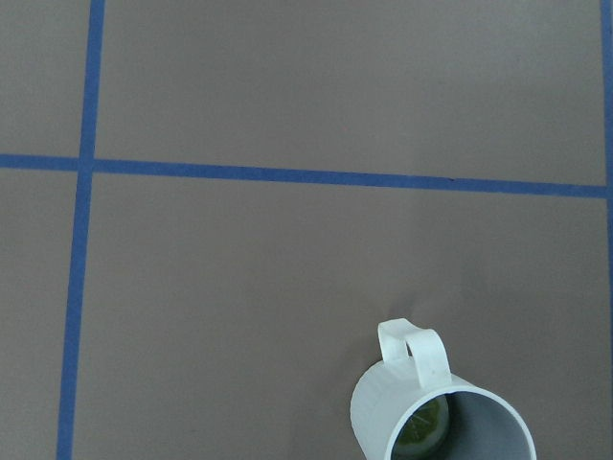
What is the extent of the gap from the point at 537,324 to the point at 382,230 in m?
0.138

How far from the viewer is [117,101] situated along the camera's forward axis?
316 millimetres

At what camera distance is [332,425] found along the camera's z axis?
0.315 m

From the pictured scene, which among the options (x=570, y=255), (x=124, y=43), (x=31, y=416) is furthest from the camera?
(x=570, y=255)

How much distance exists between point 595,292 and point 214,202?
29.8 centimetres

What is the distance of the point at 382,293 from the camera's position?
32.6 centimetres

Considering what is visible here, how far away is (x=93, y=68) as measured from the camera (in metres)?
0.316

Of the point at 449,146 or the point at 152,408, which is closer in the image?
the point at 152,408

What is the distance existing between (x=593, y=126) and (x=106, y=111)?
1.221 feet

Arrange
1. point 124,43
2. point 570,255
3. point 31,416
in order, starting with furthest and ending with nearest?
point 570,255
point 124,43
point 31,416

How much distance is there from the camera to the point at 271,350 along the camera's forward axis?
314 millimetres

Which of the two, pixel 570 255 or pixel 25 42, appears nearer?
pixel 25 42

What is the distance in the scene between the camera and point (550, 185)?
34.6 cm

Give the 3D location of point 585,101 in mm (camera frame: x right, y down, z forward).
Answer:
(223, -105, 355)

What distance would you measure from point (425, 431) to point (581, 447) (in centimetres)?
13.1

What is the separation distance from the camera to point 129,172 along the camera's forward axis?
313 millimetres

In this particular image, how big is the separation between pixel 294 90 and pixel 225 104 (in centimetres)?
5.2

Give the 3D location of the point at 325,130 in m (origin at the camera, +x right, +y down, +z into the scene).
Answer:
(0.014, -0.076, 0.331)

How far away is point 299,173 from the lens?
0.326 m

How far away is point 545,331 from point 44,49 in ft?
1.376

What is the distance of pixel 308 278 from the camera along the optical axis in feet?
1.053

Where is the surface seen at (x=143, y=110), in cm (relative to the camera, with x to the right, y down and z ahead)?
(-11.7, -8.7, 31.8)

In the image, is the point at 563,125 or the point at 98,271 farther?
the point at 563,125
